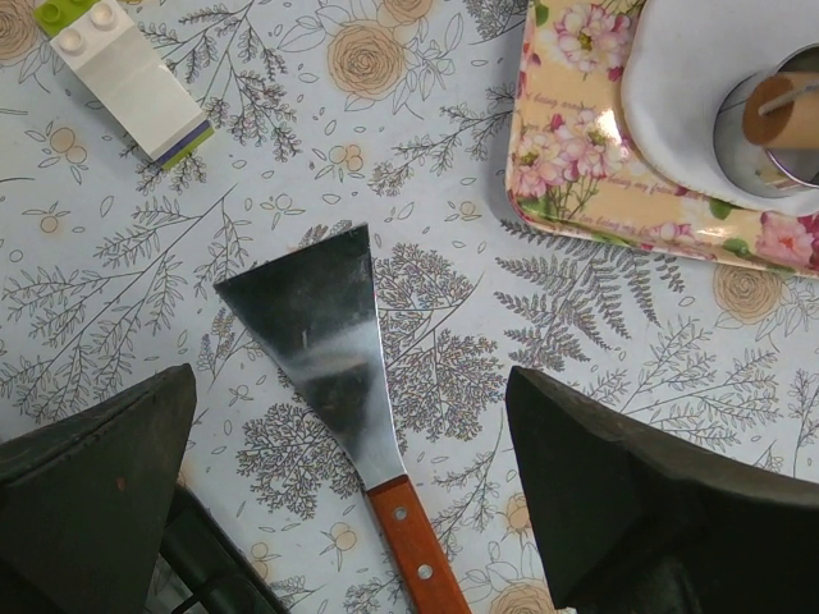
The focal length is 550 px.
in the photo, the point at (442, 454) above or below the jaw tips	Below.
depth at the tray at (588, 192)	29 cm.
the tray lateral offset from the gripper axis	Right: 12 cm.
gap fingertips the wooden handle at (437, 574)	17 cm.
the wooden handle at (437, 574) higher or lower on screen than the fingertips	Lower.
